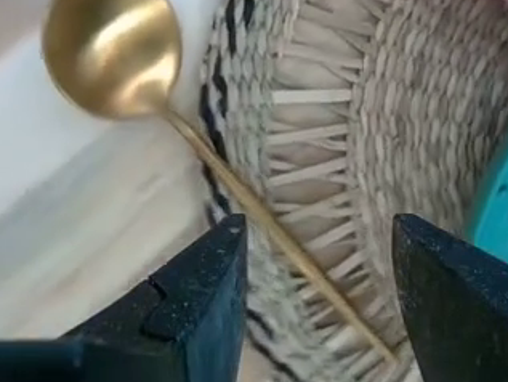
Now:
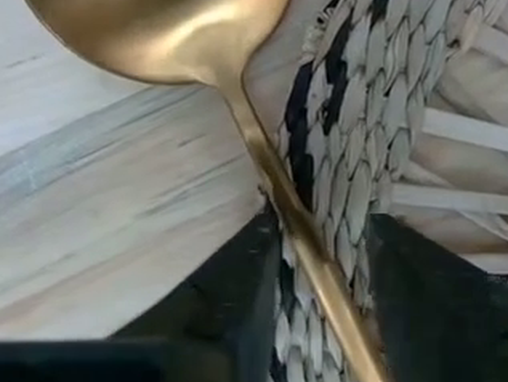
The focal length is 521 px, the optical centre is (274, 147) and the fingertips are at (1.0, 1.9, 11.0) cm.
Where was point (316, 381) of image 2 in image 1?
[260, 265]
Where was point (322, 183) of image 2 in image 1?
[230, 145]
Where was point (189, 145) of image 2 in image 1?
[150, 147]
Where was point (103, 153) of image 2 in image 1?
[102, 165]
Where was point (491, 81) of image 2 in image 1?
[299, 68]
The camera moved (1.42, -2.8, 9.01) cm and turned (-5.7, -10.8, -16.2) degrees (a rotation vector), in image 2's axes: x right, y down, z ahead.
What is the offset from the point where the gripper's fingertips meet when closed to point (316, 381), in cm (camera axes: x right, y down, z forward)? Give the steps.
Match in image 1: (260, 265)
Lens distortion: small
Without the rotation = (260, 265) rotated by (5.7, 10.8, 16.2) degrees = (332, 218)
Shift in y = 218 - 381 = -163 px
Pixels from centre = 218 - 147 = 71 px
Depth = (focal length * move down - pixels from centre * move ahead) / shift = (521 * (-2.8) - 71 * 9.01) / (-163) = (-1458.8 - 639.71) / (-163) = -2098.51 / (-163) = 12.9 cm
Right of the camera = (x - centre x) * depth / focal length = (316 - 274) * 12.9 / 521 = 1.0 cm
Down from the camera = (y - centre y) * depth / focal length = (381 - 147) * 12.9 / 521 = 5.8 cm
Offset = (right, down, depth) - fingertips = (1.0, 5.8, 12.9) - (1.0, 1.9, 11.0) = (0.0, 3.9, 1.9) cm
Would the fingertips close on that exact spot? no
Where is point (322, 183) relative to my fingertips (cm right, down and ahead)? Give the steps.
Match in image 1: (230, 145)
Lens distortion: small
Without the rotation = (230, 145) rotated by (5.7, 10.8, 16.2) degrees = (337, 95)
Shift in y = 95 - 183 = -88 px
Pixels from centre = 95 - 147 = -52 px
Depth = (focal length * move down - pixels from centre * move ahead) / shift = (521 * (-2.8) - (-52) * 9.01) / (-88) = (-1458.8 - (-468.52)) / (-88) = -990.28 / (-88) = 11.3 cm
Right of the camera = (x - centre x) * depth / focal length = (322 - 274) * 11.3 / 521 = 1.0 cm
Down from the camera = (y - centre y) * depth / focal length = (183 - 147) * 11.3 / 521 = 0.8 cm
Offset = (right, down, depth) - fingertips = (1.0, 0.8, 11.3) - (1.0, 1.9, 11.0) = (0.0, -1.1, 0.3) cm
Would the fingertips close on that exact spot? maybe
